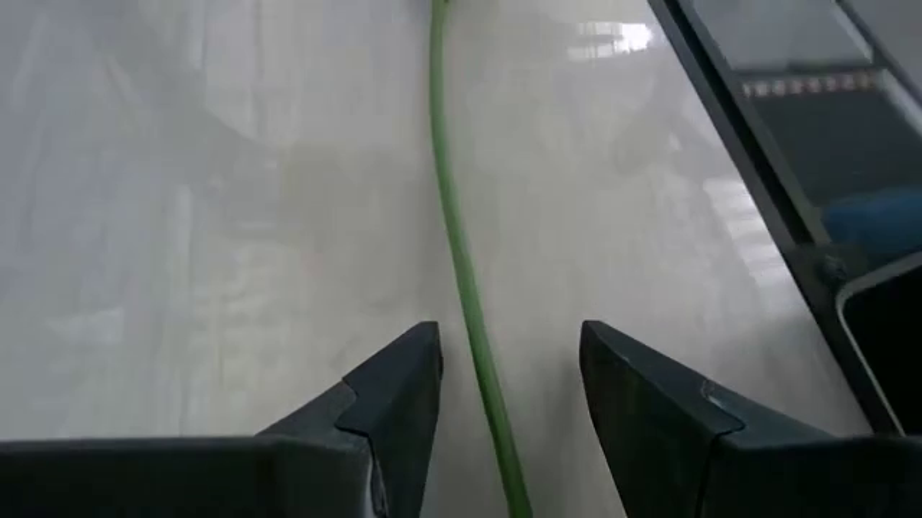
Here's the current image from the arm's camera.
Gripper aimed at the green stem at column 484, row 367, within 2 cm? yep
